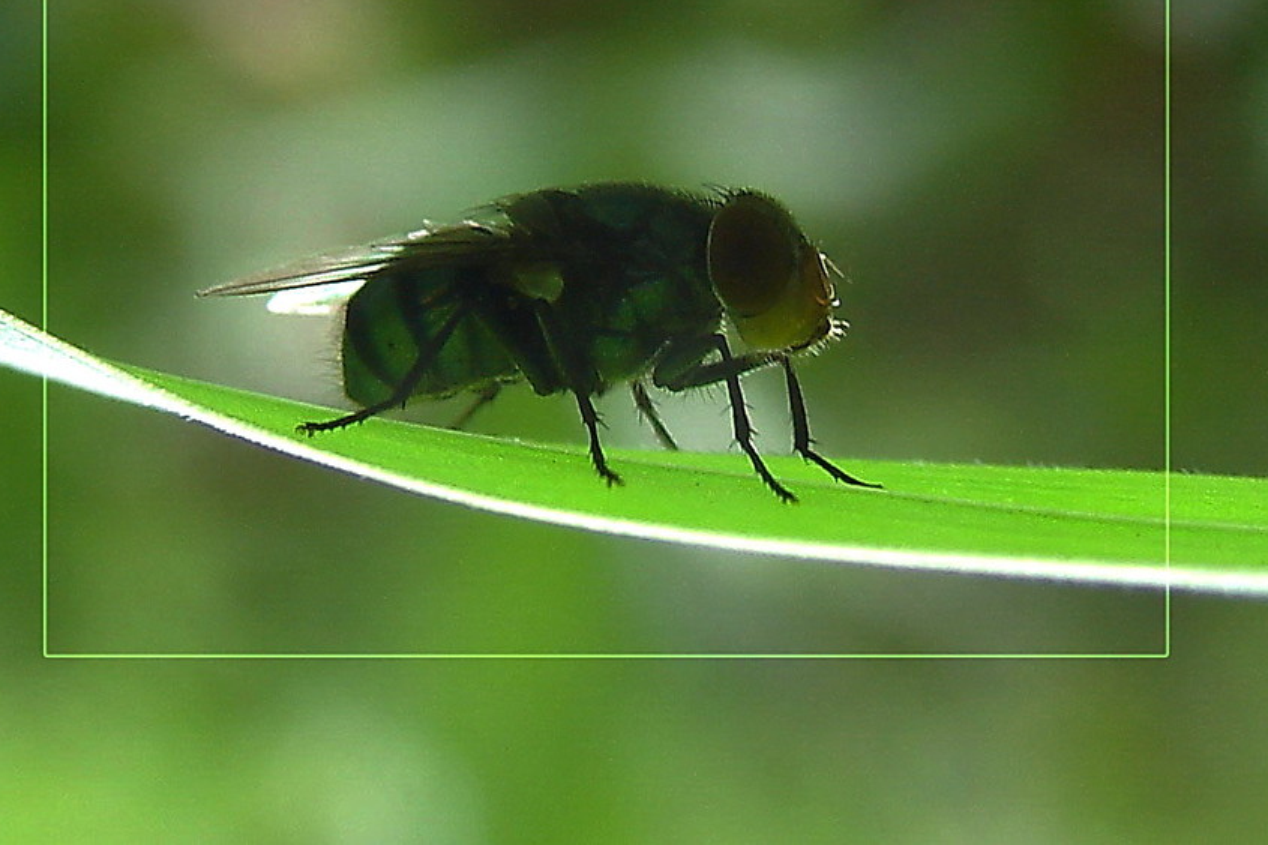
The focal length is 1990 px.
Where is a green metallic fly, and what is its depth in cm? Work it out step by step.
Position in the image: (578, 303)
Opposite edges: (200, 291), (830, 303)
Span in the image = √((830 − 200)² + (303 − 291)²) = 630 px
Physical span ≈ 1.0 cm
Depth = focal length × physical span / span in the image = 1990 × 1.0 / 630 = 3.2 cm
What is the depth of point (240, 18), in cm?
4.0
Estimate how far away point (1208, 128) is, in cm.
3.9
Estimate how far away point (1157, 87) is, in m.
0.04
